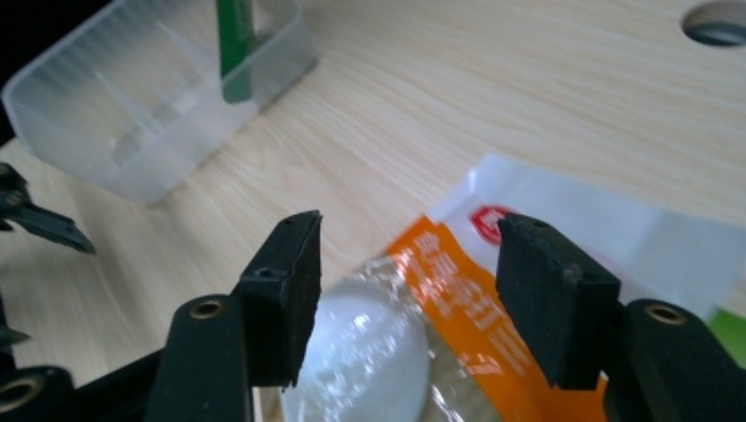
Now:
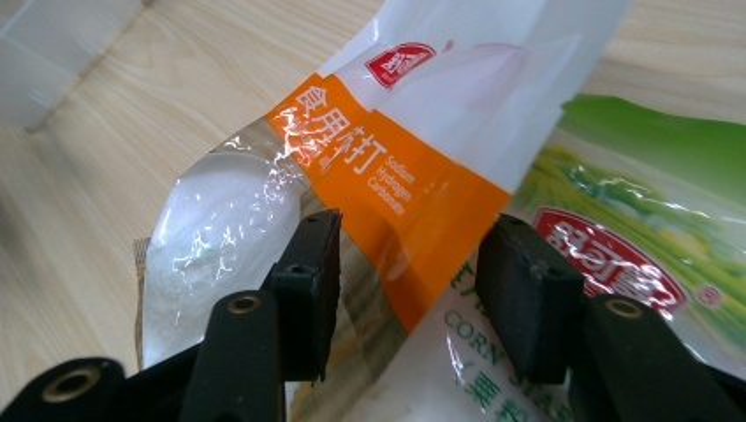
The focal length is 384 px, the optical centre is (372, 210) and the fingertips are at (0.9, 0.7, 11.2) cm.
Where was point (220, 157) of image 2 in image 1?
[351, 284]
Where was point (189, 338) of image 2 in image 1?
out of view
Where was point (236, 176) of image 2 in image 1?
[364, 303]
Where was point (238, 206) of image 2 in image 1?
[365, 329]
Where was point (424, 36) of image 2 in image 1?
[521, 206]
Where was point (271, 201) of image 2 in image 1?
[392, 327]
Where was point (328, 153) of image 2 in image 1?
[443, 296]
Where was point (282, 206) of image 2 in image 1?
[403, 335]
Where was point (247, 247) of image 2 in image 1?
[375, 368]
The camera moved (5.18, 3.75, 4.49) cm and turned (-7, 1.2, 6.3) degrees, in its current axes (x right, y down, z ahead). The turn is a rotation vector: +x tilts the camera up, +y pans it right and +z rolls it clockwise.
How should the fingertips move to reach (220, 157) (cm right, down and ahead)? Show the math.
Same point in image 1: (351, 284)
Lens distortion: small
Without the rotation = (351, 284) rotated by (7, -1.2, -6.3) degrees = (349, 239)
Parallax in x = 349 - 220 = 129 px
Pixels from centre = 349 - 372 = -23 px
Depth = (focal length · move right - pixels from centre · move ahead) / parallax = (384 · 5.18 - (-23) · 4.49) / 129 = (1989.12 - (-103.27)) / 129 = 2092.39 / 129 = 16.2 cm
Right of the camera = (x - centre x) · depth / focal length = (220 - 372) · 16.2 / 384 = -6.4 cm
Down from the camera = (y - centre y) · depth / focal length = (157 - 210) · 16.2 / 384 = -2.2 cm
From the fingertips = (right, down, depth) - fingertips = (-6.4, -2.2, 16.2) - (0.9, 0.7, 11.2) = (-7.3, -2.9, 5.0) cm
Between the fingers? no
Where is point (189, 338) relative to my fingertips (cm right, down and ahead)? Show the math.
Same point in image 1: out of view, so can't triangulate
Depth ≈ 10.8 cm
Right of the camera = (x - centre x) · depth / focal length = (189 - 372) · 10.8 / 384 = -5.1 cm
Down from the camera = (y - centre y) · depth / focal length = (338 - 210) · 10.8 / 384 = 3.6 cm
From the fingertips = (right, down, depth) - fingertips = (-5.1, 3.6, 10.8) - (0.9, 0.7, 11.2) = (-6.0, 2.9, -0.4) cm
Between the fingers? no
